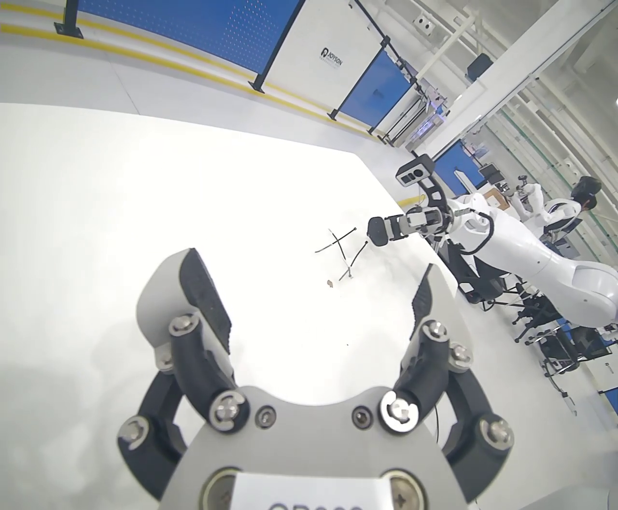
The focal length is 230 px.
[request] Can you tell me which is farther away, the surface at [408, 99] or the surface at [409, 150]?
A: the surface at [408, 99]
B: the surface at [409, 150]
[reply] B
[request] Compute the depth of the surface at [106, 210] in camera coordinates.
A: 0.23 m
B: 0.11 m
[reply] A
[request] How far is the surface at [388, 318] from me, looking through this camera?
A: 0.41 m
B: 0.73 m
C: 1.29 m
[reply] A
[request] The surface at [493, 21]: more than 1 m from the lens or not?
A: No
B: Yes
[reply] B
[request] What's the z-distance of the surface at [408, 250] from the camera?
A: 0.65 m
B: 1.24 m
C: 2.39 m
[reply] A
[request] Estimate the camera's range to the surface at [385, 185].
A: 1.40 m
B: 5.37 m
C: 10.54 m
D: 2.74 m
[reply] D
